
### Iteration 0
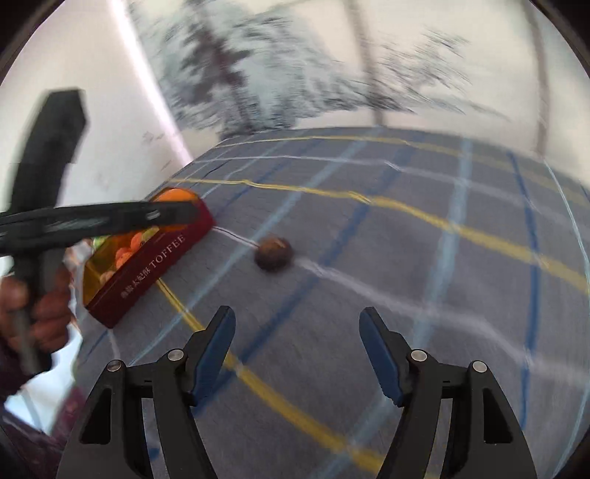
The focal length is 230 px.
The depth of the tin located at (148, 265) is 251 millimeters.
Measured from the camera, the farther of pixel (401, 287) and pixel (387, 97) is pixel (387, 97).
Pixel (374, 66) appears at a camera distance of 438 millimeters.

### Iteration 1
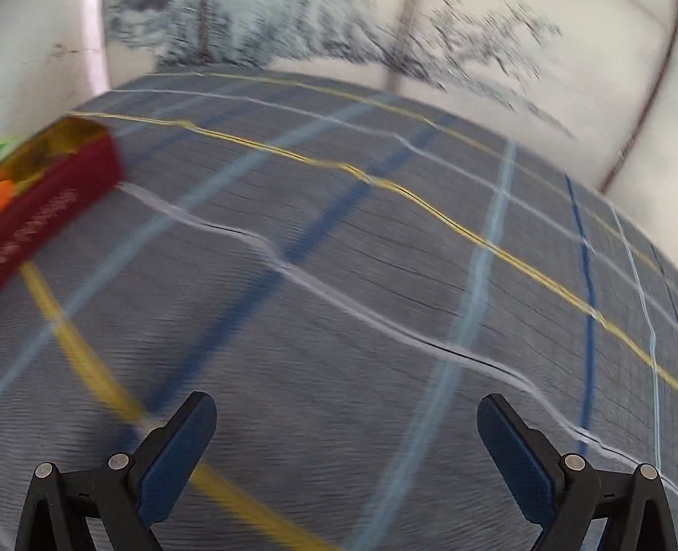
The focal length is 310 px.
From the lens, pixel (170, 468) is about 65 millimeters away.
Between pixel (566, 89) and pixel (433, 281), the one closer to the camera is pixel (433, 281).
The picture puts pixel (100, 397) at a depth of 108 millimeters.
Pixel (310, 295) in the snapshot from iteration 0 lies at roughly 189 millimeters from the camera.
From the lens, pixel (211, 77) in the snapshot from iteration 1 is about 461 millimeters away.
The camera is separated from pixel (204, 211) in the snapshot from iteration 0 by 297 millimeters.
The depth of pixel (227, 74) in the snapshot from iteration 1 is 477 millimeters.
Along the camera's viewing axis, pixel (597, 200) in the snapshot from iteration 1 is 360 millimeters out.
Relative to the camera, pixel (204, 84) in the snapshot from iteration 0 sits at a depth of 691 millimeters.
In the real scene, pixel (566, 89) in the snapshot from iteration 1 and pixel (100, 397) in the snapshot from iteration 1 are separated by 732 millimeters, point to point.
